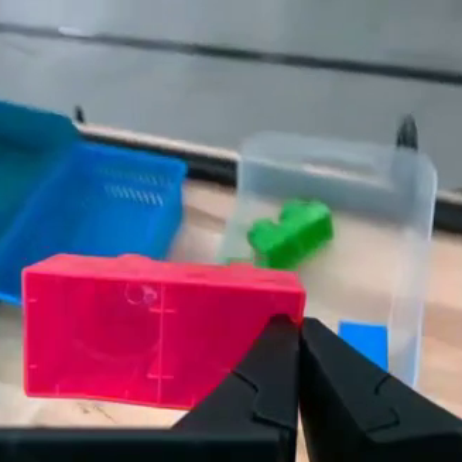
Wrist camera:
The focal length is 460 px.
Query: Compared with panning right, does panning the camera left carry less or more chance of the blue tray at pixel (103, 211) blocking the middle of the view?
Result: more
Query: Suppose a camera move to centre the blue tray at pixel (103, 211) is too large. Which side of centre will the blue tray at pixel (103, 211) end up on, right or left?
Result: right
